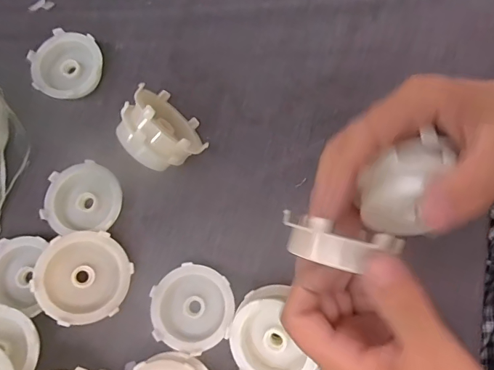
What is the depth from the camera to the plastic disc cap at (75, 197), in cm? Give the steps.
Edges: (44, 198), (122, 198)
Physical size across the line of sight ≈ 5.6 cm
Size in the image = 122 - 44 = 78 px
Focal length ≈ 400 px
Depth = focal length · physical size / size in the image = 400 · 5.6 / 78 = 28.7 cm
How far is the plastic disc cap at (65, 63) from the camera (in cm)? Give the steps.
Edges: (26, 57), (102, 57)
Physical size across the line of sight ≈ 6.0 cm
Size in the image = 102 - 26 = 76 px
Depth = focal length · physical size / size in the image = 400 · 6.0 / 76 = 31.6 cm
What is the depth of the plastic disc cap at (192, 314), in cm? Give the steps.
Edges: (191, 262), (191, 355)
Physical size across the line of sight ≈ 6.1 cm
Size in the image = 355 - 262 = 93 px
Depth = focal length · physical size / size in the image = 400 · 6.1 / 93 = 26.2 cm
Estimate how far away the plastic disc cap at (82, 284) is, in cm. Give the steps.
Edges: (31, 279), (130, 279)
Physical size across the line of sight ≈ 6.5 cm
Size in the image = 130 - 31 = 99 px
Depth = focal length · physical size / size in the image = 400 · 6.5 / 99 = 26.3 cm
